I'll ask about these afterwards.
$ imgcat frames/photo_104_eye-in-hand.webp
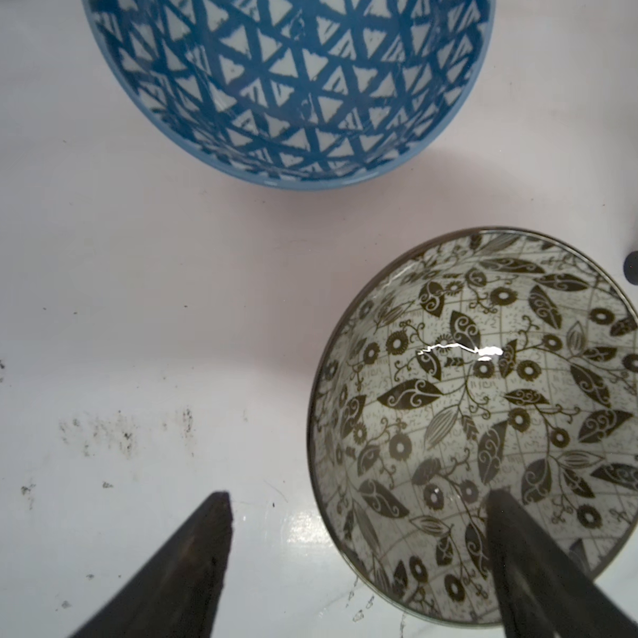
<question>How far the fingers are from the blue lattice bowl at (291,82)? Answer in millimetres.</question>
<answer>About 151 millimetres</answer>
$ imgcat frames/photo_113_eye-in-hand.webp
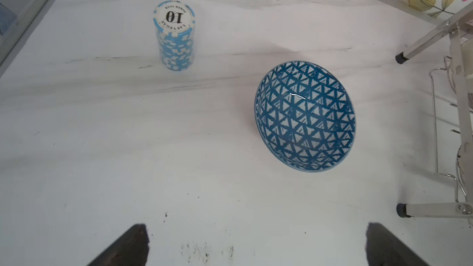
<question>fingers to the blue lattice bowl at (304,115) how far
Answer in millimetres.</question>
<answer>About 212 millimetres</answer>
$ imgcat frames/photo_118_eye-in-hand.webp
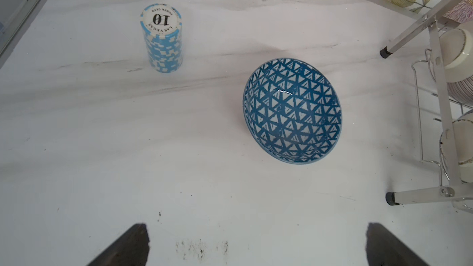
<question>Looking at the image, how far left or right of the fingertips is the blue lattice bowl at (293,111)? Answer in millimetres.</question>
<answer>Right by 50 millimetres</answer>
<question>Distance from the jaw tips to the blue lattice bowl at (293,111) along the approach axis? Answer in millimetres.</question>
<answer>About 206 millimetres</answer>
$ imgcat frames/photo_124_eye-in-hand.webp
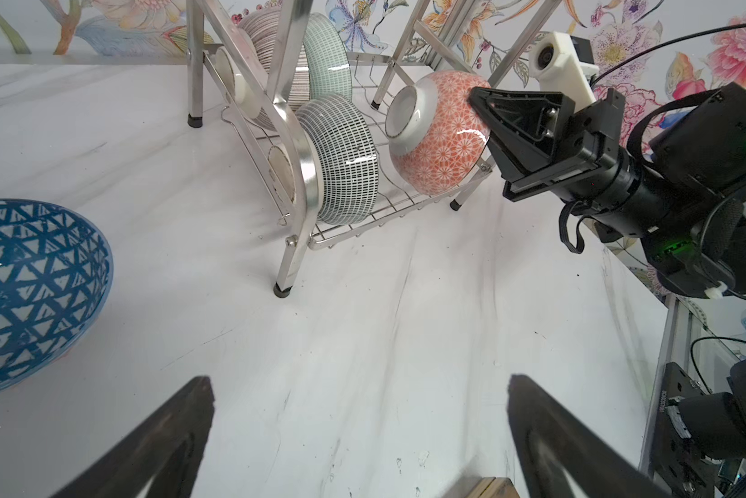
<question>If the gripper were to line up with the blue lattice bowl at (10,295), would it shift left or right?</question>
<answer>Left</answer>
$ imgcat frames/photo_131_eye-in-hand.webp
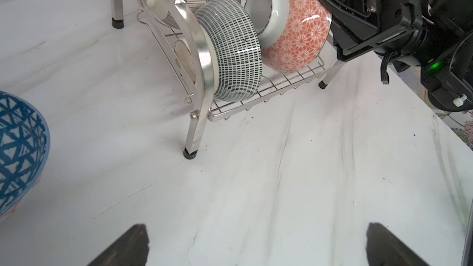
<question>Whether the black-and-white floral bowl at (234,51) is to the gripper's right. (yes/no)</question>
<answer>No</answer>
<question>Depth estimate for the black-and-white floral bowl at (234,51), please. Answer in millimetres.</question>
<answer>About 217 millimetres</answer>
